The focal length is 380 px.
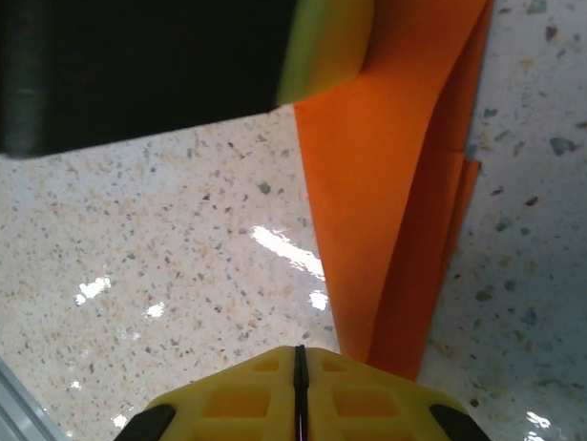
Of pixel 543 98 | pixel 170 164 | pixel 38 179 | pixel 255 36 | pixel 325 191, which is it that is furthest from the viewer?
pixel 38 179

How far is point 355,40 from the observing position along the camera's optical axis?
7.2 cm

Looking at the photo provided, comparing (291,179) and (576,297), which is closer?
(576,297)

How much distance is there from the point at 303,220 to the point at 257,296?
1.21 inches

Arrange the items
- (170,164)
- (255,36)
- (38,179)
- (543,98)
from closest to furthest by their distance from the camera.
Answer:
(255,36) < (543,98) < (170,164) < (38,179)

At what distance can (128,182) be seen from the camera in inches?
5.50

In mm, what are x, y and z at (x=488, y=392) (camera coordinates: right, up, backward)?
(46, -41, -86)

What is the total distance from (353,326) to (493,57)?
7.0 cm

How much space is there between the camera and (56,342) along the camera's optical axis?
191 mm

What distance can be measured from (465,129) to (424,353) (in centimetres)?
5.5

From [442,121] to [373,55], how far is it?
0.069 feet

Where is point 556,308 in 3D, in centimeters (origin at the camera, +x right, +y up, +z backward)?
(5.5, -1.8, -7.7)

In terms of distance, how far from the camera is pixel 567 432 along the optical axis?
0.079 m

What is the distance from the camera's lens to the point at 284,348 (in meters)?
0.086

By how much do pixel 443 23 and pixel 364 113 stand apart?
23 millimetres

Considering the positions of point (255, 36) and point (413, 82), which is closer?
point (255, 36)

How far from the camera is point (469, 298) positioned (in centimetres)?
8.5

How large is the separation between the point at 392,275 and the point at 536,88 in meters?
0.049

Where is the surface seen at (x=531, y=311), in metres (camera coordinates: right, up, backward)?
(0.051, -0.020, -0.079)

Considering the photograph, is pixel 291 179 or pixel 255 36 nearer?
pixel 255 36

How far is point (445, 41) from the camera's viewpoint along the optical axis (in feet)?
0.250

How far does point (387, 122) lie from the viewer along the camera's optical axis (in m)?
0.085

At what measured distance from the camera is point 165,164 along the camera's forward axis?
12.8cm
